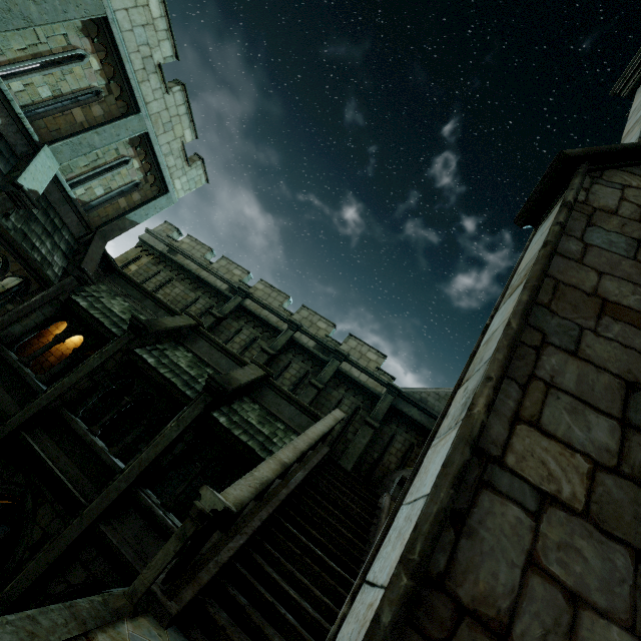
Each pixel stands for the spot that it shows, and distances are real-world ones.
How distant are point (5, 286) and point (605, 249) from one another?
72.5 feet

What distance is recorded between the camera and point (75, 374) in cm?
945

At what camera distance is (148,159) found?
1284cm

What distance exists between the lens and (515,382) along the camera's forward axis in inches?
78.4

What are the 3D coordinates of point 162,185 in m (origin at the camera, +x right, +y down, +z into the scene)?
(-6.83, -5.83, 13.88)

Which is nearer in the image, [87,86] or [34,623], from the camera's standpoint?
[34,623]

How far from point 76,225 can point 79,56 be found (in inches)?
208

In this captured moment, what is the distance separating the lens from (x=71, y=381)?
9.32 metres

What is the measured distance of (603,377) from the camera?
2.04 metres

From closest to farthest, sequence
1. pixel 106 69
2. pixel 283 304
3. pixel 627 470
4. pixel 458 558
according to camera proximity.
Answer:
1. pixel 458 558
2. pixel 627 470
3. pixel 106 69
4. pixel 283 304

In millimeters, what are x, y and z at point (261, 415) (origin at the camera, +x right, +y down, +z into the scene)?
(-1882, 3041, 10297)

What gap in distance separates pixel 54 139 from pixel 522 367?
45.8ft

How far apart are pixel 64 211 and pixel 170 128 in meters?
5.10

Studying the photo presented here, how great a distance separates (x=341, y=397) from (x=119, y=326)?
9.25 m

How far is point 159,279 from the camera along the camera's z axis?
1803cm

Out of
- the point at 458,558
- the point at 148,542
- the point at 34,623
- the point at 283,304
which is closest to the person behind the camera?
the point at 458,558

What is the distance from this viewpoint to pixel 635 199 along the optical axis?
329 cm

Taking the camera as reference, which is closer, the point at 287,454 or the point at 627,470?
the point at 627,470

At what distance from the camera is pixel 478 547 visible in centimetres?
148

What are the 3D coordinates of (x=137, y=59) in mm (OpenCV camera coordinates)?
(-6095, -8700, 10688)

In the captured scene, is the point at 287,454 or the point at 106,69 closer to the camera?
the point at 287,454

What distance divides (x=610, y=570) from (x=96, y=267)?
587 inches

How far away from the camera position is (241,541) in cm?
528
